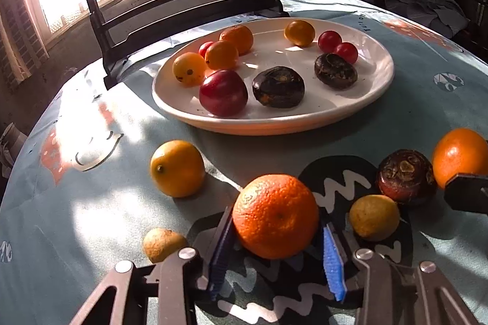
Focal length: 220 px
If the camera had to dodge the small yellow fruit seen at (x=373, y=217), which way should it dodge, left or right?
left
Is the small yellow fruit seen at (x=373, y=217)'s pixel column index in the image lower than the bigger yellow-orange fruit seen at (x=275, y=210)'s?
no
